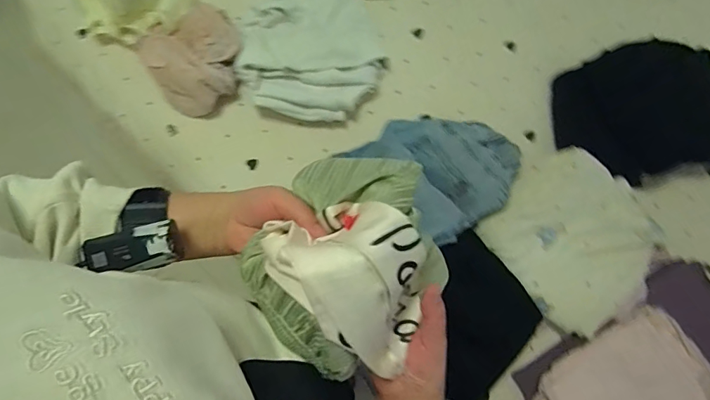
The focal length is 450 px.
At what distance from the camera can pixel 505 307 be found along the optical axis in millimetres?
759

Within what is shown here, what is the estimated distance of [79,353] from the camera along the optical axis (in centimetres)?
19.4

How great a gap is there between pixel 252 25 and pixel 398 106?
320 mm

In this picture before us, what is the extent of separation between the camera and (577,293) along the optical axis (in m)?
0.768

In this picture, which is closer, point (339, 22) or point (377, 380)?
point (377, 380)

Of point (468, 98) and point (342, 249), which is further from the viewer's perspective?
point (468, 98)

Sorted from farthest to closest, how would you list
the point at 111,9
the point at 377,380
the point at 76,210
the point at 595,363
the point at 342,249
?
the point at 111,9, the point at 595,363, the point at 377,380, the point at 76,210, the point at 342,249

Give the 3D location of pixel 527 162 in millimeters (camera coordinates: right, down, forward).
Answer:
(317, -69, 823)

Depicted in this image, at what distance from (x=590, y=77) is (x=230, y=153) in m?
0.699

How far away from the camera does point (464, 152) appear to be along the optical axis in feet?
2.591

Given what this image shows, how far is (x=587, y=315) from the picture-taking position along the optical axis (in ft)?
2.483

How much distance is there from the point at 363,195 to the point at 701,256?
781mm

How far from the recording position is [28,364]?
0.181 m

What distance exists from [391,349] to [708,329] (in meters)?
0.693

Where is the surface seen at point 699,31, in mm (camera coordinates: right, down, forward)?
(692, -337, 904)

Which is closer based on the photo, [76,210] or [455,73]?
[76,210]

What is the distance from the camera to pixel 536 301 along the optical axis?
0.767m

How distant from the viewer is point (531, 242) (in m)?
0.788

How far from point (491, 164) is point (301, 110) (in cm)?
35.1

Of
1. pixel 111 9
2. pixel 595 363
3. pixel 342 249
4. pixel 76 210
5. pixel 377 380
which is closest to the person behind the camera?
pixel 342 249

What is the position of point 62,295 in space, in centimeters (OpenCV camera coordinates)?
(-13.6, 4.4, 20.6)

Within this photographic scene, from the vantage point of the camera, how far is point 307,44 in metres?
0.803

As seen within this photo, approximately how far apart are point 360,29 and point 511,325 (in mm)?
608
